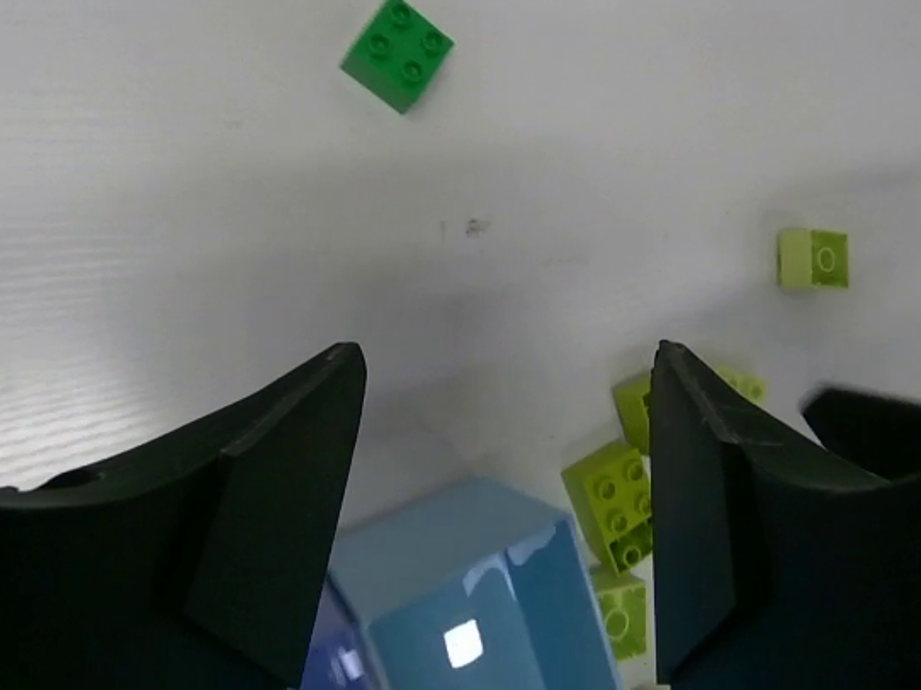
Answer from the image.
**How far must I translate sideways so my jaws align with the dark green lego at <400, 51>? (in mm)**
38 to the left

**distance camera the yellow-green lego at <607, 485>
(in mm) Digits only.**
290

**Horizontal alignment with the yellow-green lego at <607, 485> requires moving which way, left or right?**
right

